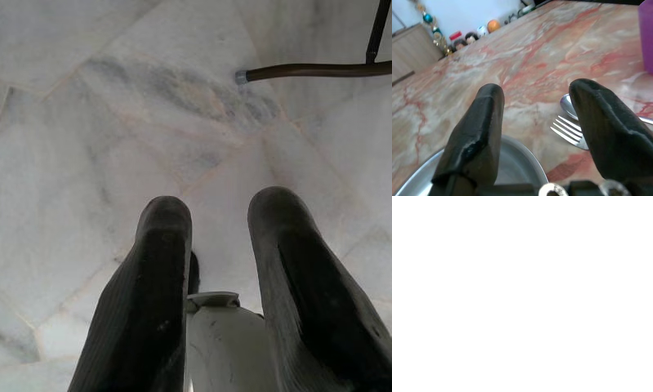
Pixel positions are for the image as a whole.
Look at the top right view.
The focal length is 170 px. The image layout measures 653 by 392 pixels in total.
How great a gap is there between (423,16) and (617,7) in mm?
1322

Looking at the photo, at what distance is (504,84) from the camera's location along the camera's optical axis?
346mm

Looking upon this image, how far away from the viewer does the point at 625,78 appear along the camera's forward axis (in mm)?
218

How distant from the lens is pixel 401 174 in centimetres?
25.5

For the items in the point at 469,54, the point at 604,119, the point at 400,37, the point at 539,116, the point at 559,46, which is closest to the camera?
the point at 604,119

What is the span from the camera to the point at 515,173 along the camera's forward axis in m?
0.169

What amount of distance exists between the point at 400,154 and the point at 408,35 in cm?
93.9

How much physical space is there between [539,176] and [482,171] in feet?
0.325

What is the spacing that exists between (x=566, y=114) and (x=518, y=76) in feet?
0.517

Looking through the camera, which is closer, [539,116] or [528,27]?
[539,116]

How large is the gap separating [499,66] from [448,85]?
0.542 feet

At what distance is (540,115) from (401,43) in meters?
0.987

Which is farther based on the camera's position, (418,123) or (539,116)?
(418,123)

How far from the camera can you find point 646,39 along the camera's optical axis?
18.7 centimetres

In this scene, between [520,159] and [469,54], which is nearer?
[520,159]

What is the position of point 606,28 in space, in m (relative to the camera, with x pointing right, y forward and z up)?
(0.176, 0.344, 0.142)

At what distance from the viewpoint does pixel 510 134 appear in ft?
0.749

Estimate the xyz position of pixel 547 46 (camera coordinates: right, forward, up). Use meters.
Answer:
(0.061, 0.398, 0.120)

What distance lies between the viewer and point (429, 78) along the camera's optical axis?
24.73 inches

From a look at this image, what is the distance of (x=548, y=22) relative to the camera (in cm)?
54.0

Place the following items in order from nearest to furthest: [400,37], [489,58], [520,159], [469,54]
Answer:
[520,159], [489,58], [469,54], [400,37]

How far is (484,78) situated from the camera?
0.406m

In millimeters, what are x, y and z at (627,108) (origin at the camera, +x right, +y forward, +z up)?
(41, 65, -5)
